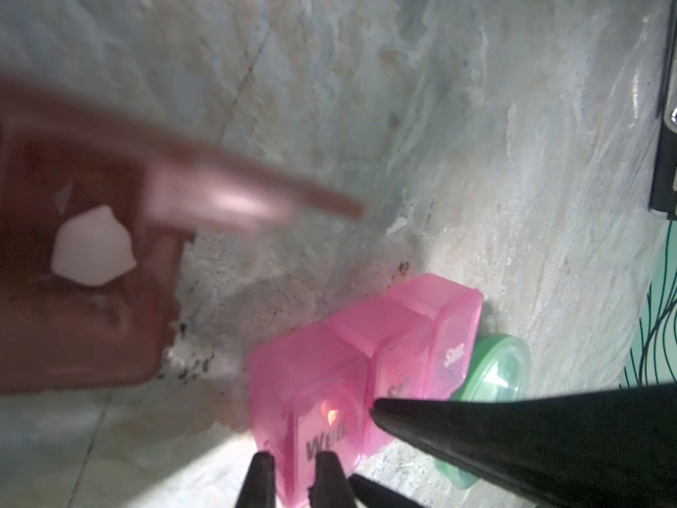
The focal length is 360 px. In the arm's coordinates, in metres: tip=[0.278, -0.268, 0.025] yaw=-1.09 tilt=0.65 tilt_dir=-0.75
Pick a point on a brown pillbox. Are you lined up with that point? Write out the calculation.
Brown pillbox: at (35, 296)
Where the gripper would land, going straight down: (290, 461)
Error right in the picture ~ -0.048 m
Error up in the picture ~ 0.049 m
Picture right, in the arm's axes = (cos(yaw), sin(yaw)) = (cos(-1.09), sin(-1.09)) = (0.462, -0.887)
Picture up, in the arm's axes = (-sin(yaw), cos(yaw)) = (0.887, 0.462)
Move = error right * picture right + error up * picture up = -0.048 * (0.462, -0.887) + 0.049 * (0.887, 0.462) = (0.021, 0.065) m
New position = tip + move = (0.278, -0.268) + (0.021, 0.065) = (0.299, -0.203) m
Distance to move = sqrt(0.021**2 + 0.065**2) = 0.068 m
Lined up (within 0.02 m)? 0.068 >= 0.02, so no
